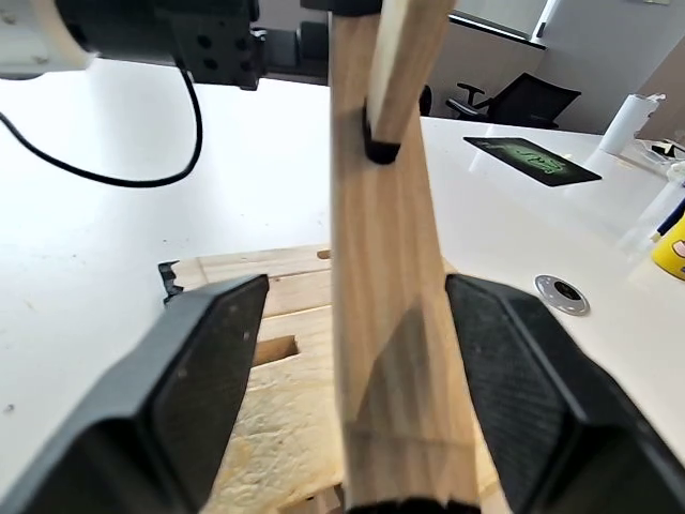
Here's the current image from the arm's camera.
- Please report the distance between the lens and the leg at pixel (390, 322). Answer in a sentence.
- The leg at pixel (390, 322) appears at a camera distance of 9.4 cm.
- What's the depth to point (623, 449)? Tell me briefly.
- Looking through the camera, point (623, 449) is about 4.8 cm away.
- Point (558, 347) nearer to the lens than point (610, 247)?
- yes
- Work out how far point (160, 492) is from the camera's viewpoint. Tell me briefly.
- The photo places point (160, 492) at a depth of 5.9 cm.
- Work out how far point (568, 236) is from the camera's viewpoint. Answer in a sentence.
- From the viewpoint of this photo, point (568, 236) is 47.7 cm away.
- I'm trying to figure out if point (308, 33) or point (612, 147) is closer to the camera. Which? Answer in a sentence.
- For point (308, 33) versus point (612, 147), closer to the camera is point (308, 33).
- Tell me how far it is between the leg at pixel (390, 322) and point (610, 247). Answer in a sentence.
- The segment joining the leg at pixel (390, 322) and point (610, 247) has a length of 54.3 cm.
